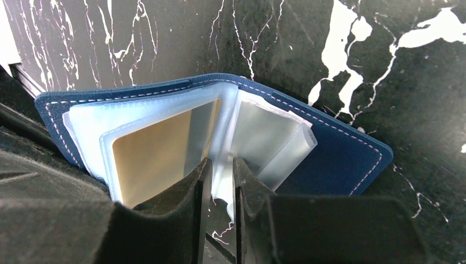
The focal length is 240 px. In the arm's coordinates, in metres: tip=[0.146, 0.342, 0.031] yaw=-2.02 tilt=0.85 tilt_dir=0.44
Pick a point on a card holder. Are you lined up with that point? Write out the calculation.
Card holder: at (350, 157)
Spot straight below the gripper: (223, 161)
Gap right in the image ≈ 0.070 m
Gap up in the image ≈ 0.021 m
Image right, in the arm's axes = (cos(yaw), sin(yaw)) = (cos(-2.02), sin(-2.02)) = (-0.434, -0.901)
Image up, in the arm's axes = (-sin(yaw), cos(yaw)) = (0.901, -0.434)
Move = gap right × image right + gap up × image up = 0.070 × (-0.434, -0.901) + 0.021 × (0.901, -0.434) = (-0.011, -0.072) m
New position = tip + move = (0.146, 0.342) + (-0.011, -0.072) = (0.135, 0.270) m
Distance to move = √((-0.011)² + (-0.072)²) = 0.073 m
Lined up (within 0.02 m)? 0.073 ≥ 0.02, so no
